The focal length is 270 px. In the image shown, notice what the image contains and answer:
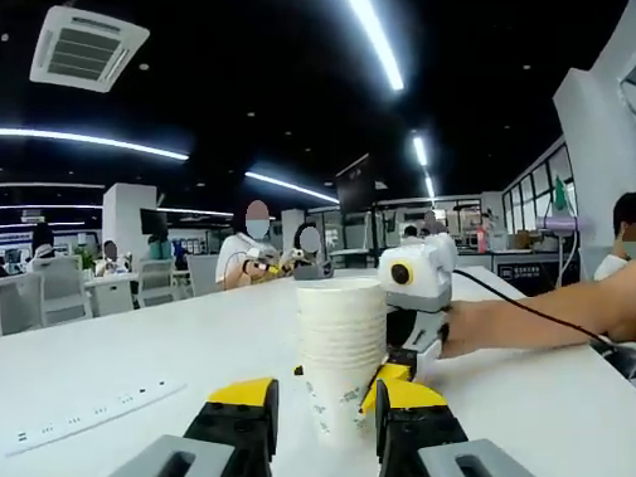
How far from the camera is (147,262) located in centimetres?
237.2

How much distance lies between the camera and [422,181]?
565.2 centimetres

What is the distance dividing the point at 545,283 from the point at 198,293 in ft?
11.10

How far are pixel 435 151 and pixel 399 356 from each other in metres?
5.25

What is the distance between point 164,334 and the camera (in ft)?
1.67

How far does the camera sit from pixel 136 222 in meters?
4.80

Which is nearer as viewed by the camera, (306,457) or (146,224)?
(306,457)

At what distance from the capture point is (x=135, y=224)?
15.628 ft

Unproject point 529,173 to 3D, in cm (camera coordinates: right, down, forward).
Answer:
(496.0, -169.6, 473.7)

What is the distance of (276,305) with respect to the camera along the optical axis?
0.81m

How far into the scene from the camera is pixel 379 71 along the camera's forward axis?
248.9 cm

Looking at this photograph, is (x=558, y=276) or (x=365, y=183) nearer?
(x=365, y=183)

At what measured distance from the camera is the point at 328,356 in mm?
179

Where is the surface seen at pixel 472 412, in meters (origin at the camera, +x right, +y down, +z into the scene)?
(0.152, 0.170, 0.190)

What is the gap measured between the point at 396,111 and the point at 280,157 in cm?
238.1

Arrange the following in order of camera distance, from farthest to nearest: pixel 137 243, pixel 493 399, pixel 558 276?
pixel 137 243
pixel 558 276
pixel 493 399

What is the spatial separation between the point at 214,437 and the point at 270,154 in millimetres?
5019

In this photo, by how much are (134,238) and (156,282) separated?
316.5cm

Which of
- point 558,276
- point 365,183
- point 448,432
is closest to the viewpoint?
point 448,432

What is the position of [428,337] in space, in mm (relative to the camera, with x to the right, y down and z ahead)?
(101, 90, 218)

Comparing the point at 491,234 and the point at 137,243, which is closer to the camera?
the point at 491,234

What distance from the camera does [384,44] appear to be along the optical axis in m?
1.79

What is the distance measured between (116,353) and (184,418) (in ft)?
0.94
